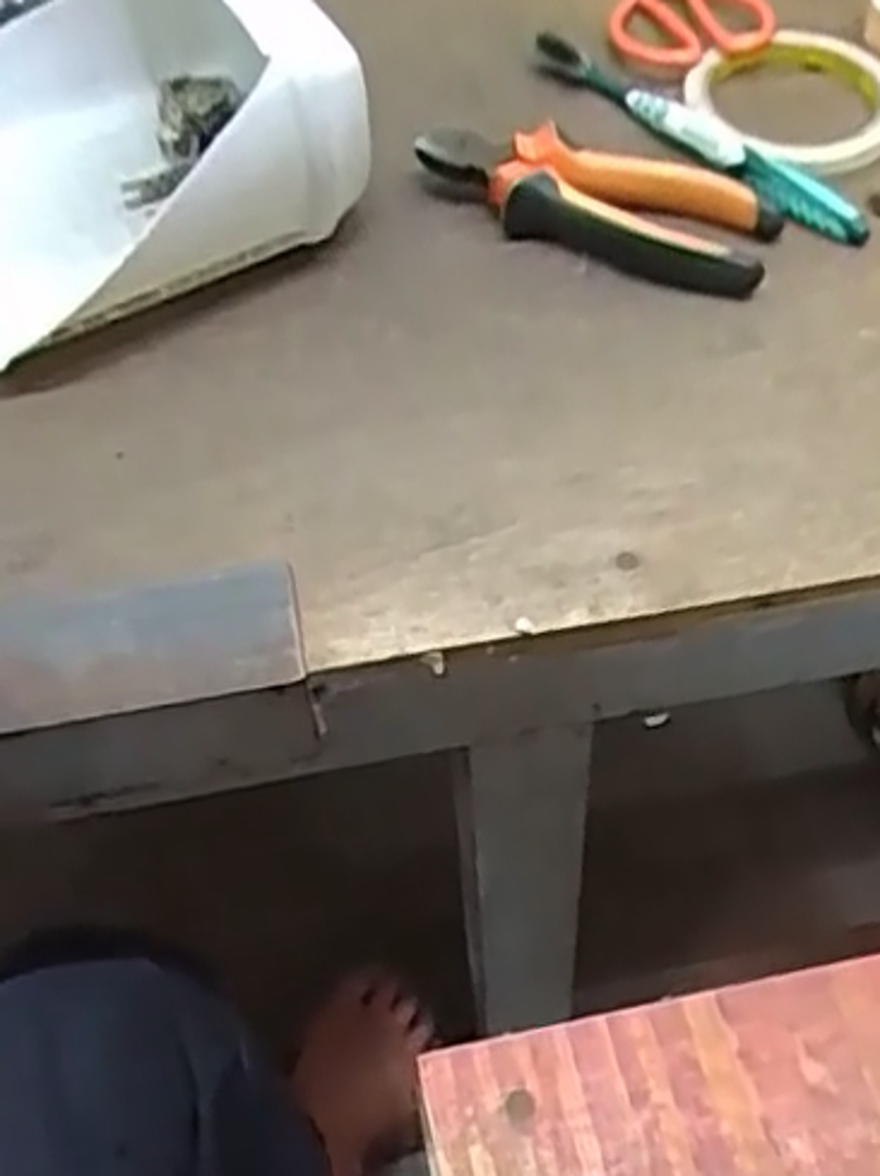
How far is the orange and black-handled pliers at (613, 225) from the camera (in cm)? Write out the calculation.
Opposite edges: (420, 135), (771, 239)
True size across the line of sight ≈ 15.2 cm
Apparent size = √((771 − 420)² + (239 − 135)²) = 366 px
Focal length ≈ 1340 px
Distance = focal length × true size / apparent size = 1340 × 15.2 / 366 = 55.7 cm
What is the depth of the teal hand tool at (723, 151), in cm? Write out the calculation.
Opposite edges: (536, 46), (868, 236)
True size across the line of sight ≈ 17.0 cm
Apparent size = √((868 − 536)² + (236 − 46)²) = 383 px
Distance = focal length × true size / apparent size = 1340 × 17.0 / 383 = 59.5 cm
